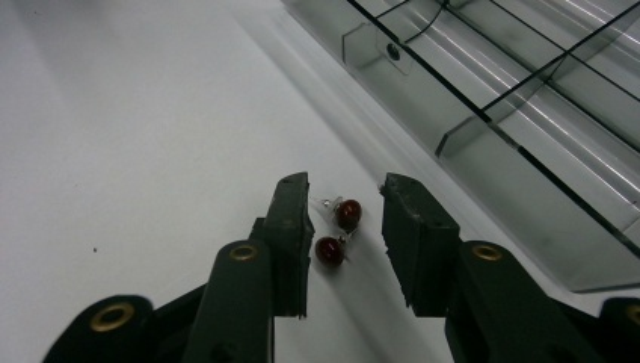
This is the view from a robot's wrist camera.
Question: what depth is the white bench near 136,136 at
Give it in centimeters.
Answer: 15.2 centimeters

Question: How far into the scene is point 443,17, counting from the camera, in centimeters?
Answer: 16.0 centimeters

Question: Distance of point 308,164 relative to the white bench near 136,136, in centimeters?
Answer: 8.2 centimeters

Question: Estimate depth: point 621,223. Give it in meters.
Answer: 0.118 meters

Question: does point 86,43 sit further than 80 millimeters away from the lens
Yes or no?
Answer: yes

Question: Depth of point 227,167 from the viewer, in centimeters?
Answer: 14.1 centimeters

